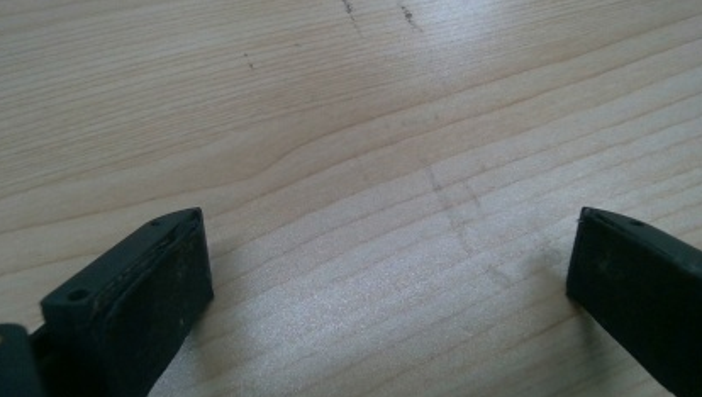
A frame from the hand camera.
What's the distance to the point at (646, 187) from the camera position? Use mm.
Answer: approximately 108 millimeters
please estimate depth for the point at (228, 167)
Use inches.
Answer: approximately 4.4 inches
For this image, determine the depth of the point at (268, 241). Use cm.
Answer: approximately 10.1 centimeters
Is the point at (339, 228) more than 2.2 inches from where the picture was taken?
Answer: yes
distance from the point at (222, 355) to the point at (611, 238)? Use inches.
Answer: approximately 3.5 inches
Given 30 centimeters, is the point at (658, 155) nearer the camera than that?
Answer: yes
